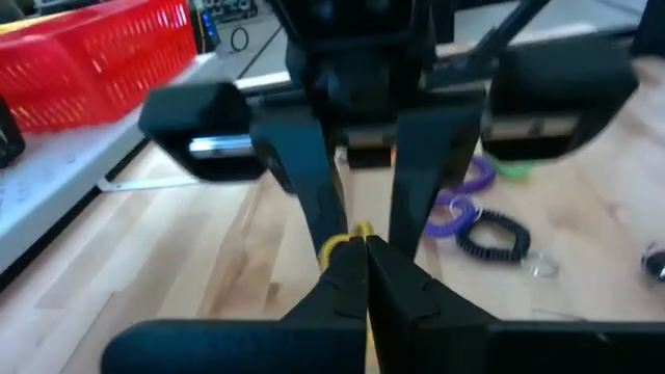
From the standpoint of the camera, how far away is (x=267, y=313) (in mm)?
243

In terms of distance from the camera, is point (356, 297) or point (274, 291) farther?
point (274, 291)

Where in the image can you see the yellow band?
[329,244]

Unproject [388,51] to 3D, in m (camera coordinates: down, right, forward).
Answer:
(-0.054, 0.021, 0.132)

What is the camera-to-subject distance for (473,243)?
24.6 cm

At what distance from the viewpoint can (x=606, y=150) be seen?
1.011 ft

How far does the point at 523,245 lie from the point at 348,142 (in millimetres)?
163

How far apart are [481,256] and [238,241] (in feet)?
0.675

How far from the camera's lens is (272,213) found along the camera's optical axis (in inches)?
13.02

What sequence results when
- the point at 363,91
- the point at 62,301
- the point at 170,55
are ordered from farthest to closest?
the point at 62,301, the point at 170,55, the point at 363,91

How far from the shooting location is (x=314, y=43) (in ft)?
0.432

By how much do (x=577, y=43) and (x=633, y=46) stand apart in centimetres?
46.6

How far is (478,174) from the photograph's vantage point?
317 millimetres

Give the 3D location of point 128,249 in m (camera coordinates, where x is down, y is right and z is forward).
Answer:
(0.059, -0.205, 0.331)

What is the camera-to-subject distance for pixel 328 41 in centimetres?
13.1

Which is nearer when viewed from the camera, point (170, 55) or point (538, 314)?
point (538, 314)

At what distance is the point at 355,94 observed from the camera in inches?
5.49

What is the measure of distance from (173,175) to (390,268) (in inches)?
16.20
